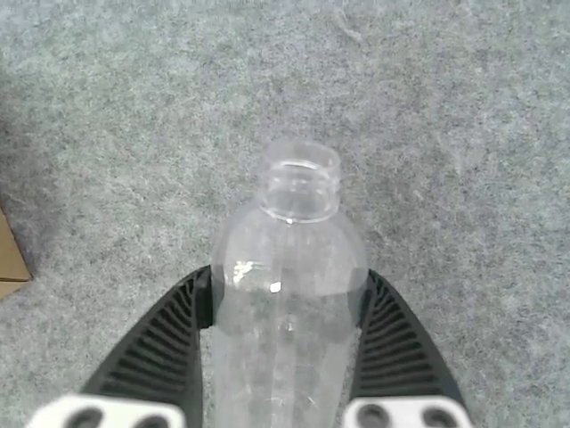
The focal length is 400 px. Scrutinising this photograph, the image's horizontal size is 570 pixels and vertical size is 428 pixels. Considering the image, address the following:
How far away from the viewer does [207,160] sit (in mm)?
227

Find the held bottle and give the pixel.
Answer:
[298, 232]

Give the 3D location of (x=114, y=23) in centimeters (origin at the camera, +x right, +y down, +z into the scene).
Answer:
(-11.1, -11.8, 25.0)

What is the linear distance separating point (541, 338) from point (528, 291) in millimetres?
24

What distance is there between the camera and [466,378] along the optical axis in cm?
19.8

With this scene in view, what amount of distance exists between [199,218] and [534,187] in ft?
0.601

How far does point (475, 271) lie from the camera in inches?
8.28

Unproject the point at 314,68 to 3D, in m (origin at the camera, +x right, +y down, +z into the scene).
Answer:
(0.012, -0.087, 0.238)

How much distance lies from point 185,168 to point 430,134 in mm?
140

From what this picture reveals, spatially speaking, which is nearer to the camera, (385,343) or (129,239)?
(385,343)

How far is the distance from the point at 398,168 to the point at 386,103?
0.131 feet

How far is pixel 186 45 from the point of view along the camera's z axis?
0.801 ft

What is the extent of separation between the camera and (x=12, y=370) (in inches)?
8.08

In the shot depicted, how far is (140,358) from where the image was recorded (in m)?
0.091

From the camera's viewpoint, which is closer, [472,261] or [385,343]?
[385,343]

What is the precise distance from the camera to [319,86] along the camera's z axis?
0.236 m

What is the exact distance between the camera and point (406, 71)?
9.30 inches

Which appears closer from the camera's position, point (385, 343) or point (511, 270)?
point (385, 343)
